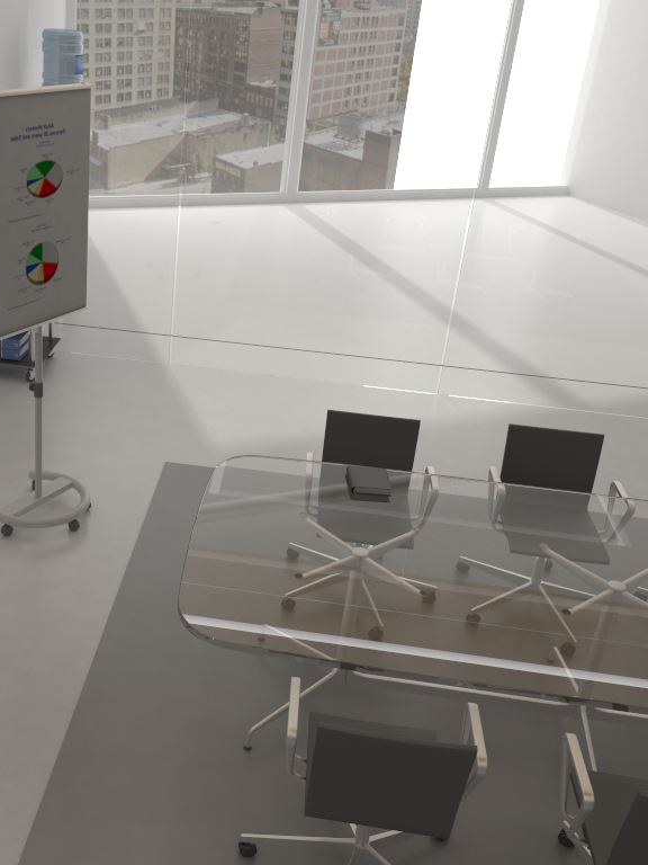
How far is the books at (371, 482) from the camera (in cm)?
409.4
